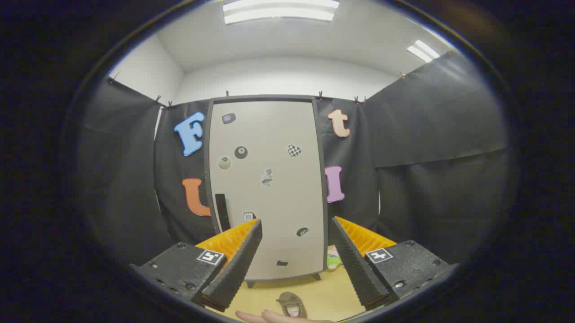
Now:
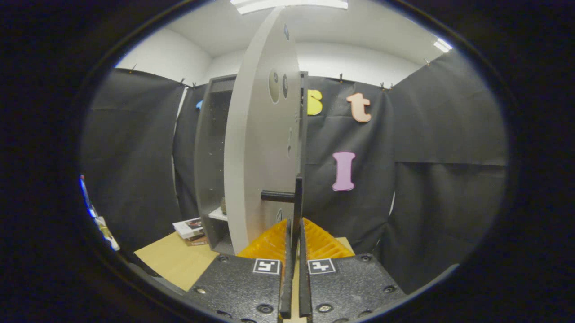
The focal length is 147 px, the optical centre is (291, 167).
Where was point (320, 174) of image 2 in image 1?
hidden
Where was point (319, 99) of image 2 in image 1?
hidden
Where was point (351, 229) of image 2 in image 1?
hidden
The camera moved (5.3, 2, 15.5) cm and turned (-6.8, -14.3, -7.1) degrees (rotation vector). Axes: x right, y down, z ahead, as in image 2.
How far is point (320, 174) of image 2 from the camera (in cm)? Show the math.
Same point in image 1: hidden, so can't triangulate
Depth ≈ 105.1 cm
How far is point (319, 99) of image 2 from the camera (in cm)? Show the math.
Same point in image 1: hidden, so can't triangulate
Depth ≈ 101.7 cm
